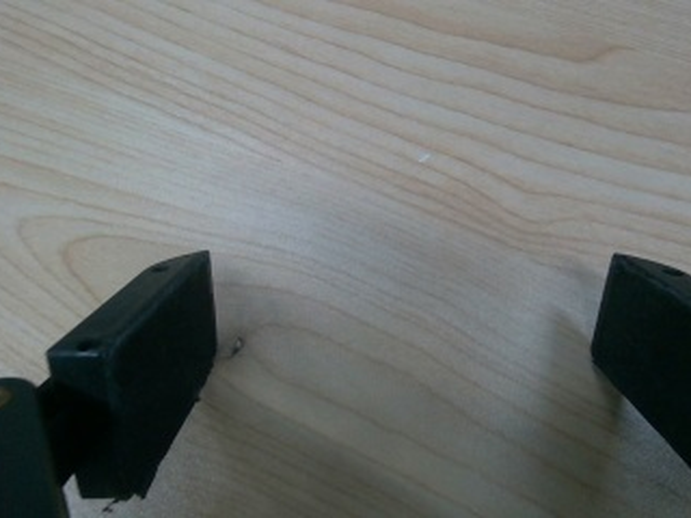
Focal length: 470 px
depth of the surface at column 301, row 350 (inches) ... 4.1
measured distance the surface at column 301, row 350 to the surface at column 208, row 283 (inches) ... 1.0
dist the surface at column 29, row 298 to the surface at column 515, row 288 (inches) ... 4.5
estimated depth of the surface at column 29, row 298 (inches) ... 4.4
